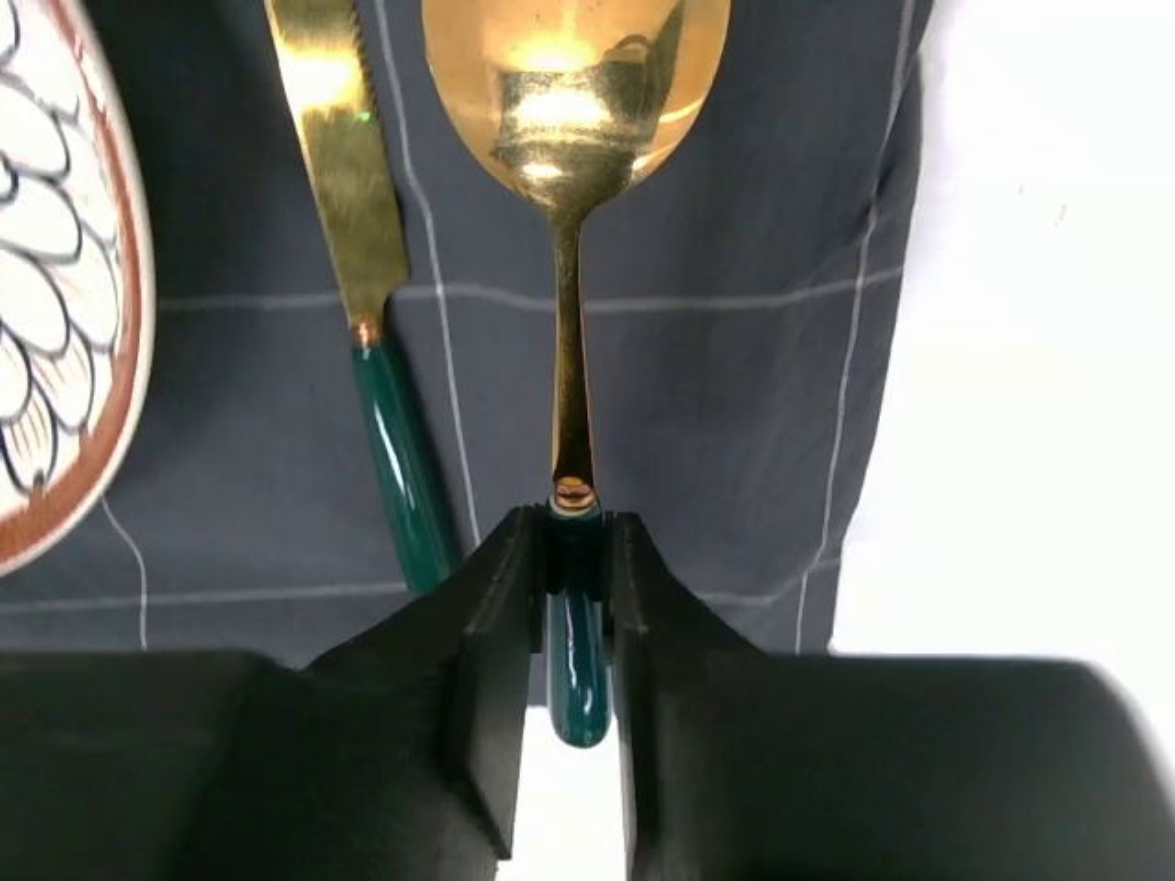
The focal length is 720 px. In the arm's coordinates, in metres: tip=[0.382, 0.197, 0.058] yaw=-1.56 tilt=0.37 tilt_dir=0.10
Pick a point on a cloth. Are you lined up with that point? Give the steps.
Cloth: pixel (744, 274)
Spot straight below the gripper: (575, 527)
Error right in the picture ~ 0.034 m
Error up in the picture ~ 0.044 m
Picture right, in the arm's axes = (cos(yaw), sin(yaw)) = (cos(-1.56), sin(-1.56)) = (0.011, -1.000)
Picture up, in the arm's axes = (-sin(yaw), cos(yaw)) = (1.000, 0.011)
Move = error right * picture right + error up * picture up = 0.034 * (0.011, -1.000) + 0.044 * (1.000, 0.011) = (0.044, -0.034) m
Goal = tip + move = (0.382, 0.197) + (0.044, -0.034) = (0.426, 0.163) m
Distance to move = sqrt(0.044**2 + (-0.034)**2) = 0.056 m
Lined up (within 0.02 m)? 0.056 >= 0.02, so no
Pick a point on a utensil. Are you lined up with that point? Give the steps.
Utensil: pixel (316, 32)
Spot straight below the gripper: (575, 527)
Error right in the picture ~ -0.050 m
Error up in the picture ~ 0.090 m
Picture right, in the arm's axes = (cos(yaw), sin(yaw)) = (cos(-1.56), sin(-1.56)) = (0.011, -1.000)
Picture up, in the arm's axes = (-sin(yaw), cos(yaw)) = (1.000, 0.011)
Move = error right * picture right + error up * picture up = -0.050 * (0.011, -1.000) + 0.090 * (1.000, 0.011) = (0.089, 0.051) m
Goal = tip + move = (0.382, 0.197) + (0.089, 0.051) = (0.471, 0.248) m
Distance to move = sqrt(0.089**2 + 0.051**2) = 0.103 m
Lined up (within 0.02 m)? 0.103 >= 0.02, so no
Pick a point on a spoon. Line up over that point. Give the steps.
Spoon: pixel (570, 96)
Spot straight below the gripper: (575, 527)
Error right in the picture ~ 0.001 m
Error up in the picture ~ 0.082 m
Picture right, in the arm's axes = (cos(yaw), sin(yaw)) = (cos(-1.56), sin(-1.56)) = (0.011, -1.000)
Picture up, in the arm's axes = (-sin(yaw), cos(yaw)) = (1.000, 0.011)
Move = error right * picture right + error up * picture up = 0.001 * (0.011, -1.000) + 0.082 * (1.000, 0.011) = (0.082, 0.000) m
Goal = tip + move = (0.382, 0.197) + (0.082, 0.000) = (0.464, 0.197) m
Distance to move = sqrt(0.082**2 + 0.000**2) = 0.082 m
Lined up to begin with (within 0.02 m)? 0.082 >= 0.02, so no
